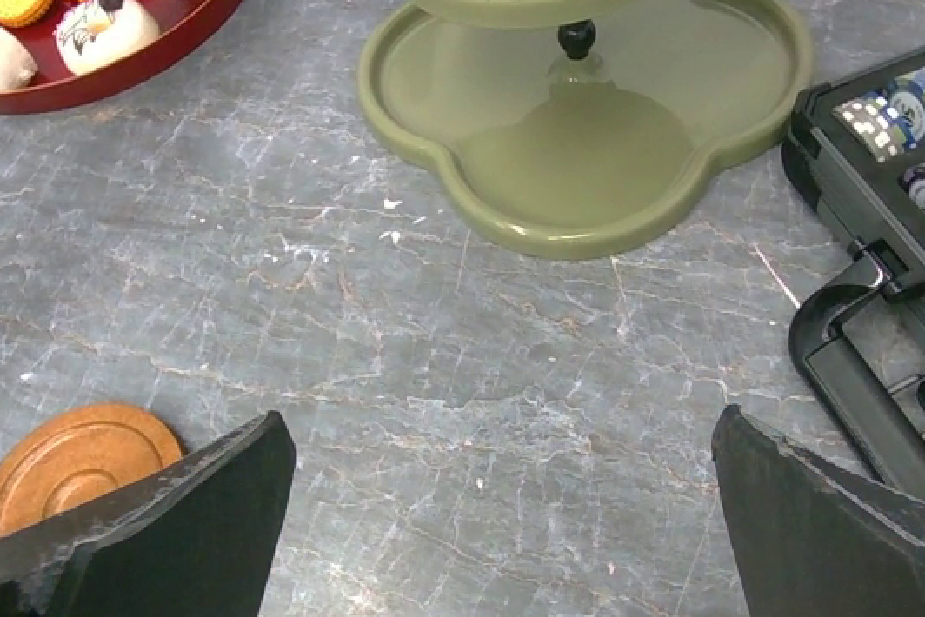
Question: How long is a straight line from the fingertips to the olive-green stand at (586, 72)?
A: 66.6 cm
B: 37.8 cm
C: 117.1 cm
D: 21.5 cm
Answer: B

